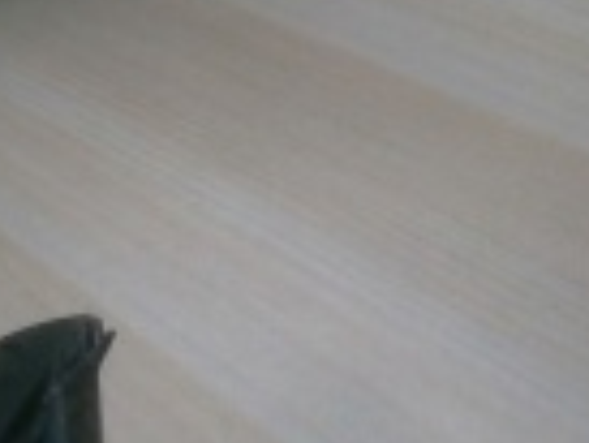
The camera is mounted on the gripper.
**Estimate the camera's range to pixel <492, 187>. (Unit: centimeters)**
18.5 cm.

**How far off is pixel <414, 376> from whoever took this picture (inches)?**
6.4 in.

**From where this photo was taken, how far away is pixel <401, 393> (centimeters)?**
16.1 cm.

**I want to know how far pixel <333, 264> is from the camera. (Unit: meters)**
0.183 m.

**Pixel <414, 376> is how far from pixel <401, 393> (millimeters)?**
4 mm.

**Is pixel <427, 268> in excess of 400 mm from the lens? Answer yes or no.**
No.

